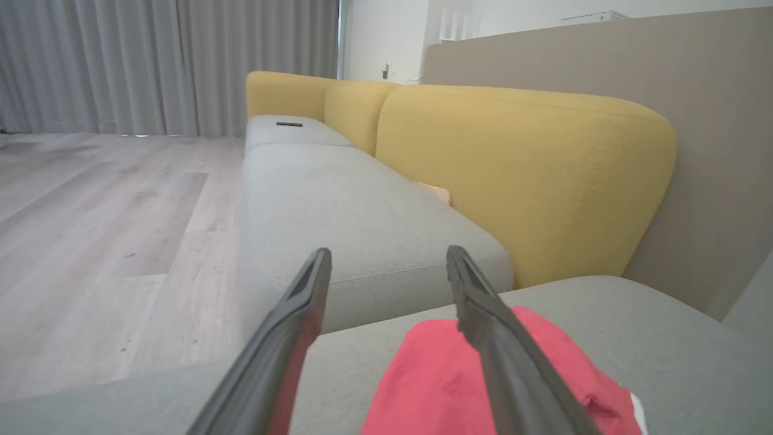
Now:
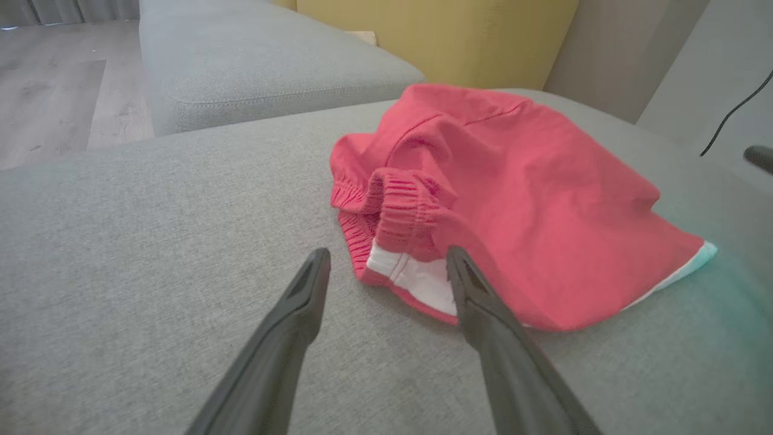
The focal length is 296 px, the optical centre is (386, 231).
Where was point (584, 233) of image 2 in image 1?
out of view
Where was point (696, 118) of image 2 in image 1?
out of view
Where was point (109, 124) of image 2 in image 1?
[197, 238]
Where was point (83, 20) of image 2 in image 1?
[199, 134]
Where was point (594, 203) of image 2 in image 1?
out of view
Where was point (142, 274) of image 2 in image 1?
out of view
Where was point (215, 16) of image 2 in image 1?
[311, 172]
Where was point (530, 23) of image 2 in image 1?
[618, 212]
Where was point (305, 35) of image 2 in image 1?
[388, 198]
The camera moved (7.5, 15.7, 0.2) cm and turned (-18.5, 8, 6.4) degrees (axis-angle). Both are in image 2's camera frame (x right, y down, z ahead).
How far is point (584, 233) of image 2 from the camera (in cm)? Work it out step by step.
In image 1: out of view, so can't triangulate
Estimated depth ≈ 20.2 cm
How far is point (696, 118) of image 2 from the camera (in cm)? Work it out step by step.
In image 1: out of view, so can't triangulate
Estimated depth ≈ 75.3 cm
